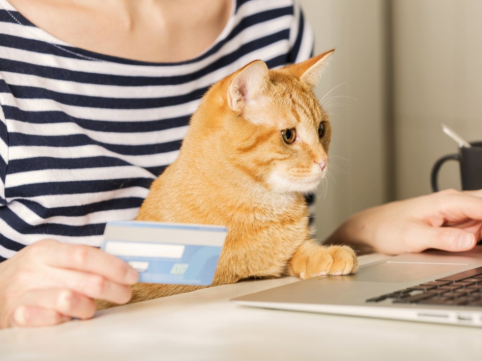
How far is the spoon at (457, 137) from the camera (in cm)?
127.9
